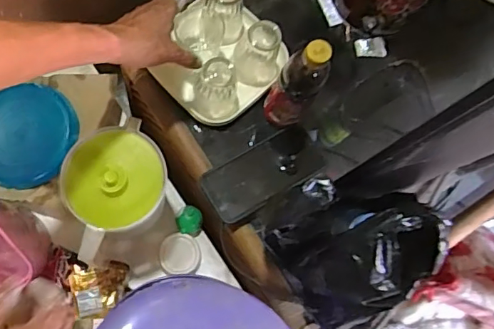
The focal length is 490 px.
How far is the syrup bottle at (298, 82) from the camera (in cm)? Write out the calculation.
Opposite edges: (327, 41), (270, 122)
True size ≈ 12.9 cm
Size in pixels = √((327 - 270)² + (122 - 41)²) = 99 px
Distance = focal length × true size / size in pixels = 490 × 12.9 / 99 = 63.8 cm
